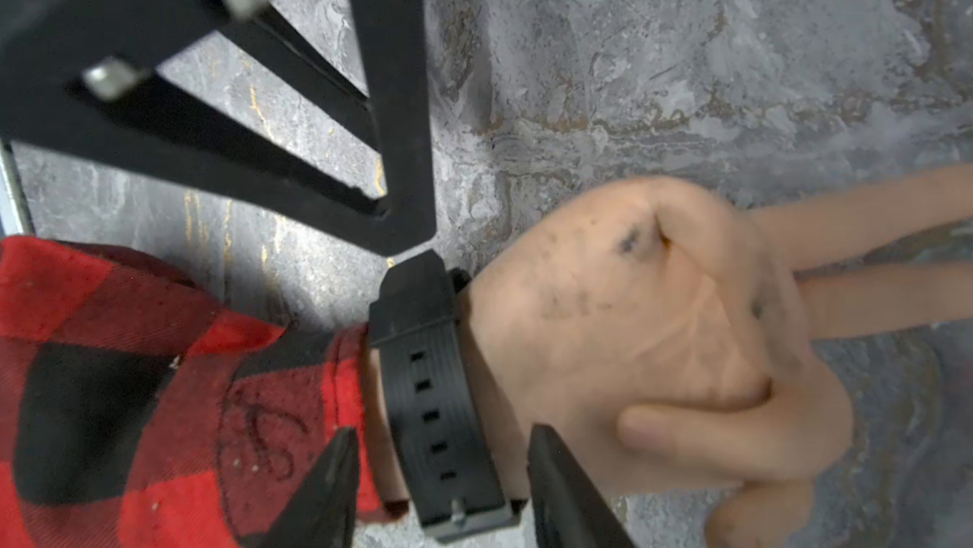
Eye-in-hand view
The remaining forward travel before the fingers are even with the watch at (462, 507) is 0.6 centimetres.
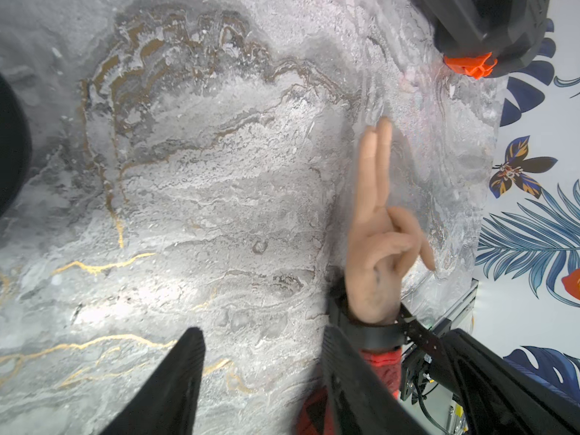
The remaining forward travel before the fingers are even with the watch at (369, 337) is 9.1 centimetres.
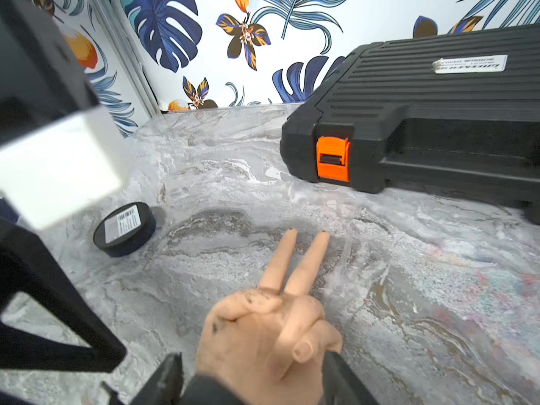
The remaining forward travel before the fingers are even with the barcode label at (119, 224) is 24.8 centimetres.
